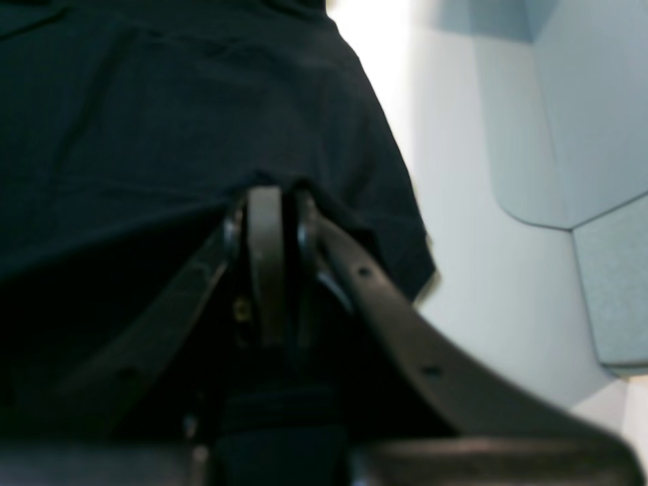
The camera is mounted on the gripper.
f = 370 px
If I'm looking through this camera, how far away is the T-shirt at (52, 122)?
It's about 0.238 meters away.
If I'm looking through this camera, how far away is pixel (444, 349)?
It's about 0.064 meters away.
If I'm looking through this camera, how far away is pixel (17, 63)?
It's about 0.248 meters away.
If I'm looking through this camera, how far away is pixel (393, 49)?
It's about 0.343 meters away.
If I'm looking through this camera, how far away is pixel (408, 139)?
It's about 0.307 meters away.
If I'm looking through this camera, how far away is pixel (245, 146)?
It's about 0.266 meters away.
